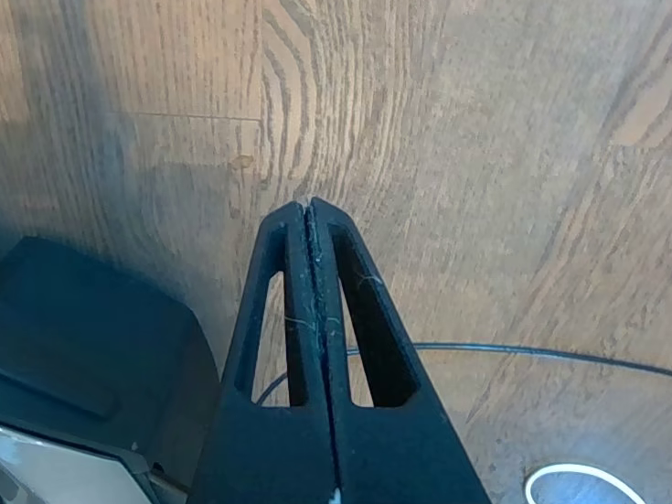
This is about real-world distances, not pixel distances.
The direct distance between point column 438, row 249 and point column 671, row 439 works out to 40.1 centimetres.
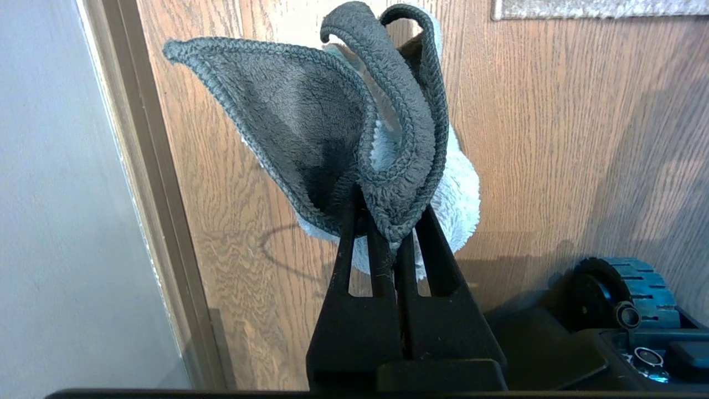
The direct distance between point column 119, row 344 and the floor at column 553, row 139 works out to 57.6 centimetres.
